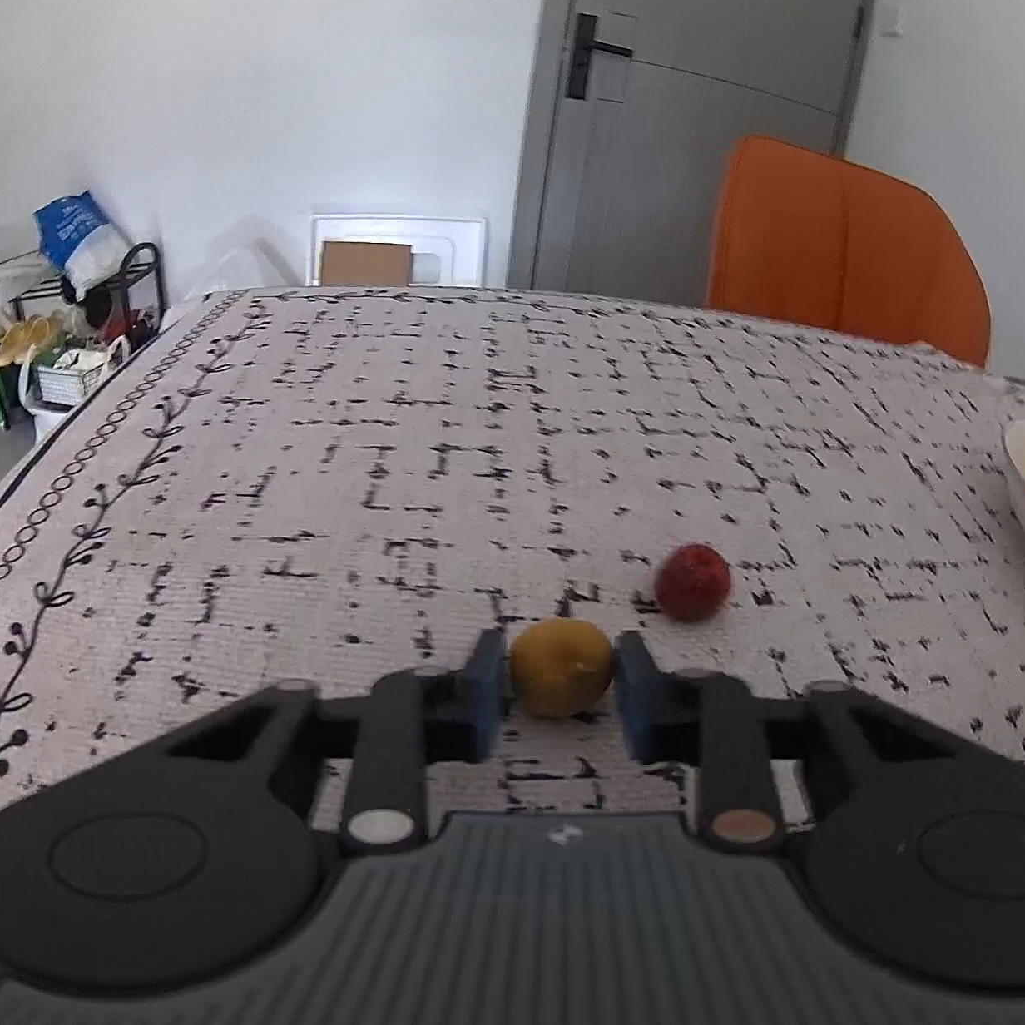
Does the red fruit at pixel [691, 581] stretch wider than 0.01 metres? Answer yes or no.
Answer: yes
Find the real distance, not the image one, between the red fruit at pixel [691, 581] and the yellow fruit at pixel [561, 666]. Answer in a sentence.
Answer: They're about 0.067 metres apart.
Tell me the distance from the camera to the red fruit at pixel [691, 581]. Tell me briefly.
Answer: 0.188 metres.
